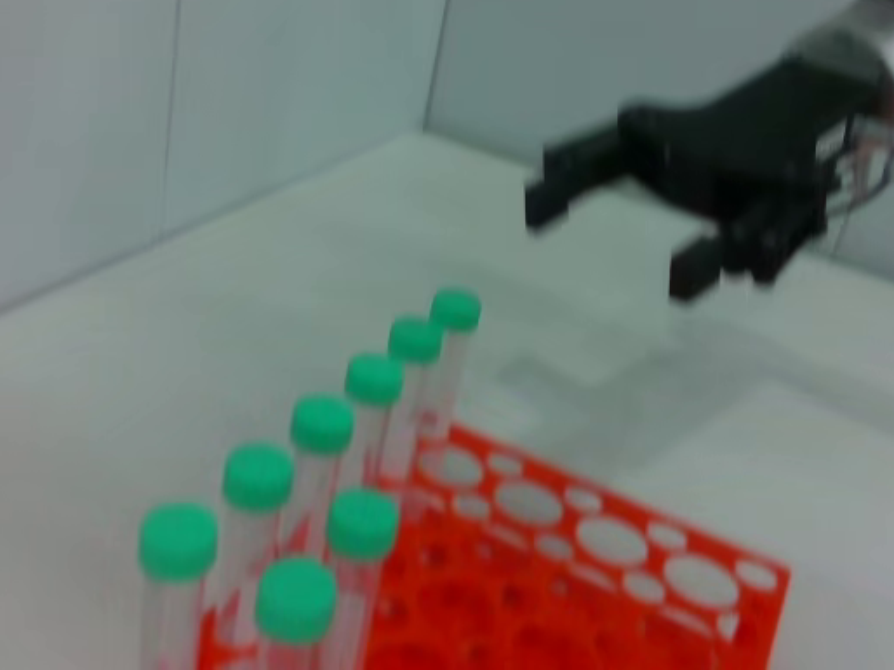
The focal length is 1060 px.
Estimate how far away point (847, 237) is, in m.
0.908
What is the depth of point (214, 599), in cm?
33.3
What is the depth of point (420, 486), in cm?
43.5
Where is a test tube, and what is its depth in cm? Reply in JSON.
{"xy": [296, 599], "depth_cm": 27.0}
